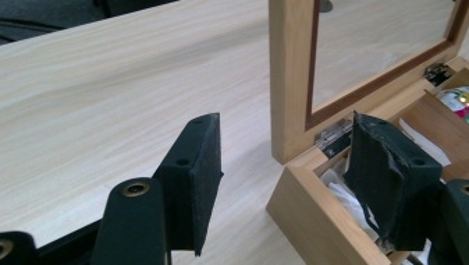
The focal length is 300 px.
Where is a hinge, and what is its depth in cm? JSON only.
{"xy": [331, 140], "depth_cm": 20.7}
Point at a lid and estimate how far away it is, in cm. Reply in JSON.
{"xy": [356, 49], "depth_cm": 20.1}
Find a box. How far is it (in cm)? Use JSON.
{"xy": [387, 91], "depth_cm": 23.7}
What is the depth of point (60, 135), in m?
0.257
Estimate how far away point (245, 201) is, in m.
0.248
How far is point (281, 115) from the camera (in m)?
0.170
